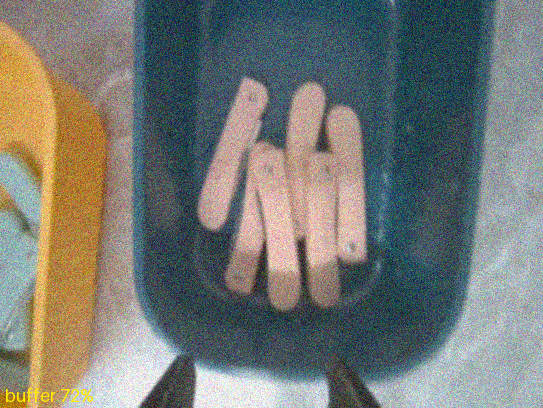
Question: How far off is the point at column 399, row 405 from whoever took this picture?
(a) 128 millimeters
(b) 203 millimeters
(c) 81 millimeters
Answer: (b)

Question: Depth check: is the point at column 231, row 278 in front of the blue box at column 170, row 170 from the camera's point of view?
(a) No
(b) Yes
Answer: (a)

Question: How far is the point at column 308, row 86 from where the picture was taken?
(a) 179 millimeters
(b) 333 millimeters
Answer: (a)

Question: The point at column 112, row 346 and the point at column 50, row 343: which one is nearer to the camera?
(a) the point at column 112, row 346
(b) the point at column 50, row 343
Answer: (b)

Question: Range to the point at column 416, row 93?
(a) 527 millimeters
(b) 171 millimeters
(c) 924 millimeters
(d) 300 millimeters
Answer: (b)

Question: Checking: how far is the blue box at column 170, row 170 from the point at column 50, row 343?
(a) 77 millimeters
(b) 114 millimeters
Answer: (b)

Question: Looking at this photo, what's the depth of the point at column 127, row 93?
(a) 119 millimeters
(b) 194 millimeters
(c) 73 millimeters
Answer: (b)

